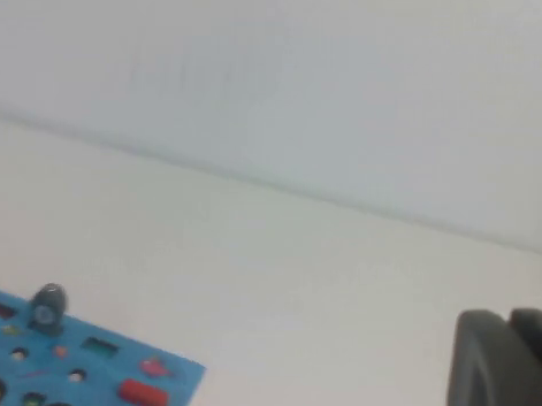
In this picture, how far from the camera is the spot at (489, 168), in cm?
74.9 centimetres
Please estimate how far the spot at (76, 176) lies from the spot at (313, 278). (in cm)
27.4 centimetres
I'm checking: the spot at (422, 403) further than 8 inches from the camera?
Yes
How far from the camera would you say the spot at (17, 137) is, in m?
0.771 metres
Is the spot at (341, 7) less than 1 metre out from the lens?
Yes
